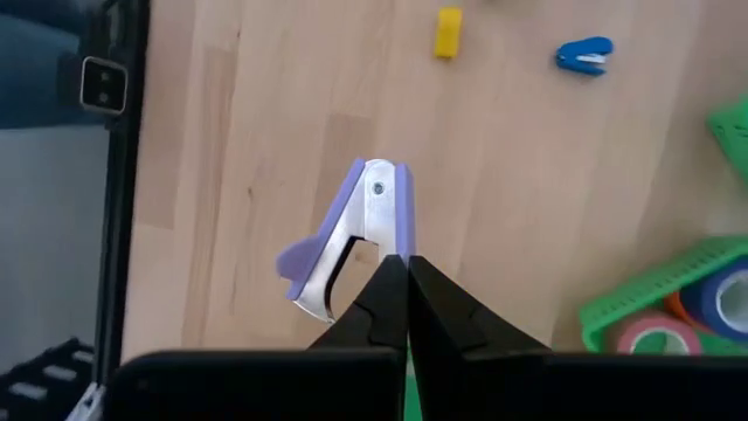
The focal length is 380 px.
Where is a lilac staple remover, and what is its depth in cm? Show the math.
Pixel: (350, 239)
Opposite edges: (303, 309), (410, 175)
Size in the image = √((410 − 303)² + (309 − 175)²) = 171 px
Physical size ≈ 5.6 cm
Depth = focal length × physical size / size in the image = 380 × 5.6 / 171 = 12.4 cm
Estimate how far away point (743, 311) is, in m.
0.270
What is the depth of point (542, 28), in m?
0.310
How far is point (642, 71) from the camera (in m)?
0.303
